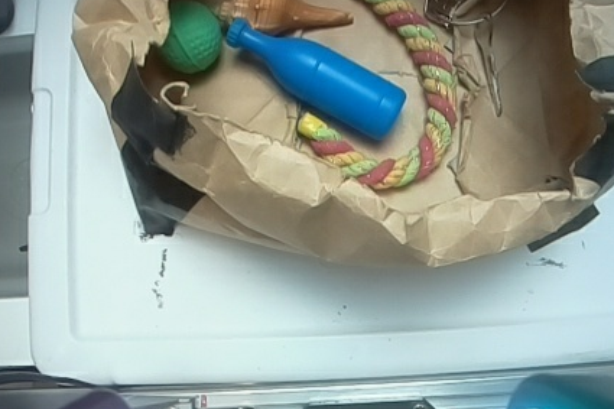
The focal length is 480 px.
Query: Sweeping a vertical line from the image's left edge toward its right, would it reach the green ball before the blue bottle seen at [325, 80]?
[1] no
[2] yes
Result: [2] yes
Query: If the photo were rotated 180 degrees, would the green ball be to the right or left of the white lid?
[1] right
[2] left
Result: [1] right
